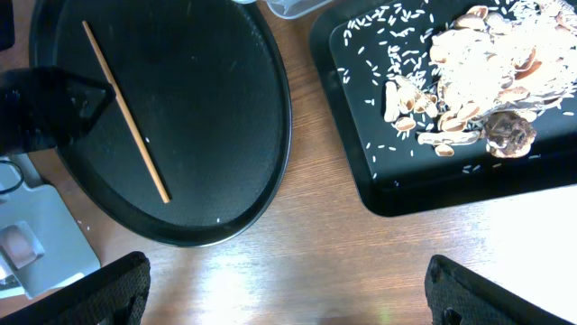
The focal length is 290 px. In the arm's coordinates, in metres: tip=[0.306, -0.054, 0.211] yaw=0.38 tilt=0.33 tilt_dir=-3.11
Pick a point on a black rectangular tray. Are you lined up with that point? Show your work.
Black rectangular tray: at (407, 184)
Going straight down, the gripper lands at: (352, 134)
Offset right in the image ≈ 0.057 m
Offset up in the image ≈ -0.050 m
Image right, in the arm's axes = (cos(yaw), sin(yaw)) = (cos(0.38), sin(0.38)) = (0.929, 0.371)
Image up, in the arm's axes = (-sin(yaw), cos(yaw)) = (-0.371, 0.929)
Move = offset right * image right + offset up * image up = 0.057 * (0.929, 0.371) + (-0.050) * (-0.371, 0.929) = (0.072, -0.025) m
Goal = tip + move = (0.306, -0.054) + (0.072, -0.025) = (0.378, -0.079) m
Length of the move = sqrt(0.072^2 + (-0.025)^2) = 0.076 m
Lined up (within 0.02 m)? 0.076 >= 0.02, so no
